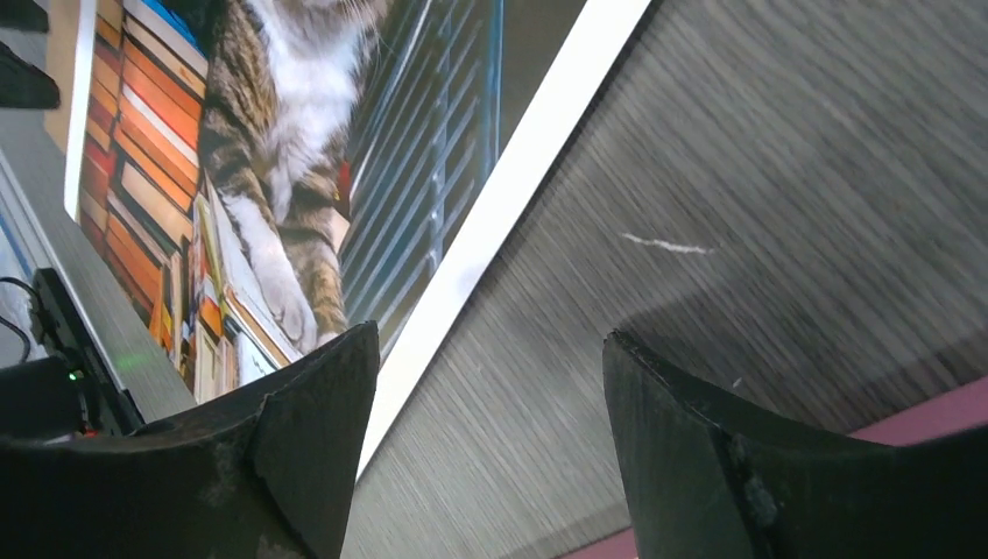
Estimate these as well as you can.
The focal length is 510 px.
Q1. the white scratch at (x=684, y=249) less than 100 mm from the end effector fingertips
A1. Yep.

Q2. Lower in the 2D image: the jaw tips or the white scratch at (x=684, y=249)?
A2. The jaw tips.

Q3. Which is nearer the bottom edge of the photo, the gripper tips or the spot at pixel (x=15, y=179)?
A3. The gripper tips.

